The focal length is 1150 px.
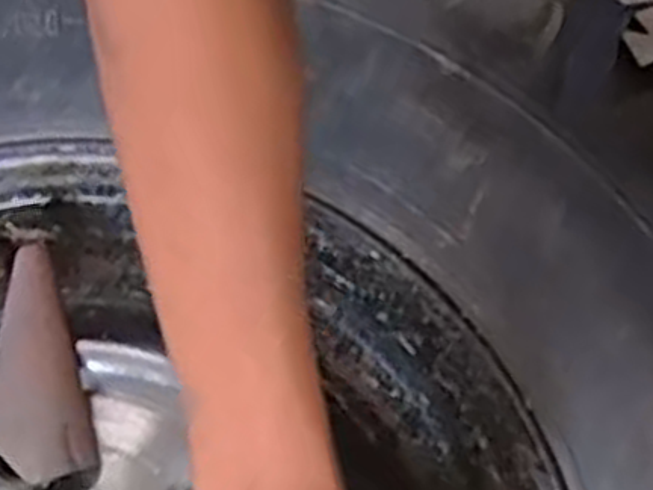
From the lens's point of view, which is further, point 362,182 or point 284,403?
point 362,182

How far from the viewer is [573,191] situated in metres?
0.50

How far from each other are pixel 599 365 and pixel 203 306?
17.2 cm

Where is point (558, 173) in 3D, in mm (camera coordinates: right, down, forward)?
(100, -31, 505)

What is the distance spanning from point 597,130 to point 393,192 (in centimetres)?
9.2

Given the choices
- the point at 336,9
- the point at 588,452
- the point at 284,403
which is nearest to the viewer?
the point at 284,403

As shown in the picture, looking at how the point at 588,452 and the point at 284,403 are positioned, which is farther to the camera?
the point at 588,452

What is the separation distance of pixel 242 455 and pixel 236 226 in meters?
0.09

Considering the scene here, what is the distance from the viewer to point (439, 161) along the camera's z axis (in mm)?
517

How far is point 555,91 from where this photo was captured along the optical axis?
51.4 cm

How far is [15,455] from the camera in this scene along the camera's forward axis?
0.50m

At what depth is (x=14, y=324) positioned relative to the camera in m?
0.50

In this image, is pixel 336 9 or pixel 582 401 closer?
pixel 582 401

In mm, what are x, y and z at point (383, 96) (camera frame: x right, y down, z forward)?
(26, -67, 522)

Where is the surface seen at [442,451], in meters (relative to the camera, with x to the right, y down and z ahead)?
(0.053, 0.095, 0.533)

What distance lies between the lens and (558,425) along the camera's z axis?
49.0 centimetres

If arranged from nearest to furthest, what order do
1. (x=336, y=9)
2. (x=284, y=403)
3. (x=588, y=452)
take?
(x=284, y=403)
(x=588, y=452)
(x=336, y=9)

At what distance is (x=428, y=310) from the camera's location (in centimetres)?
52.0

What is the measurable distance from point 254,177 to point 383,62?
5.34 inches

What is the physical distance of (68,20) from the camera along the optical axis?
528mm

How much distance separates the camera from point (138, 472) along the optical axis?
51.6 cm

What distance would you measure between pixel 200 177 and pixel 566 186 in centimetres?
17.6

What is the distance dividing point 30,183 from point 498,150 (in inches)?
8.60
